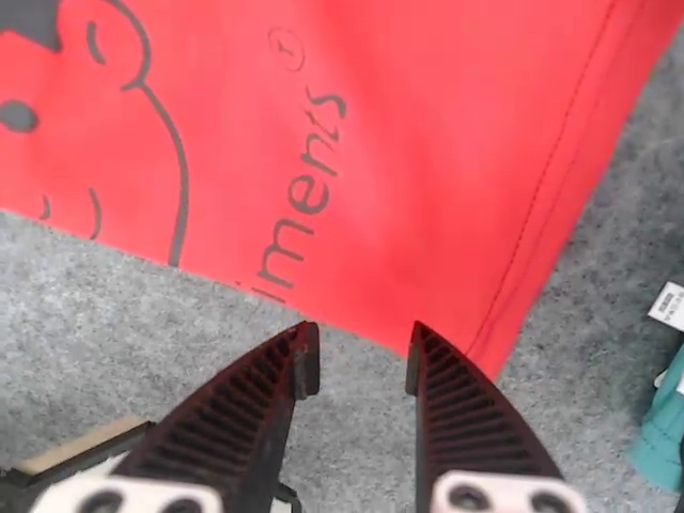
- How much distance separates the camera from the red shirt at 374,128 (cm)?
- 14.5 cm
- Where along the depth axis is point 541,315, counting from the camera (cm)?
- 17.1 cm
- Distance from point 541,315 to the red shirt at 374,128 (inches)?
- 3.5 in
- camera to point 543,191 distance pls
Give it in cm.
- 15.2 cm
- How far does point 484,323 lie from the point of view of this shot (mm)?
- 169 mm
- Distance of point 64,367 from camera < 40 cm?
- yes
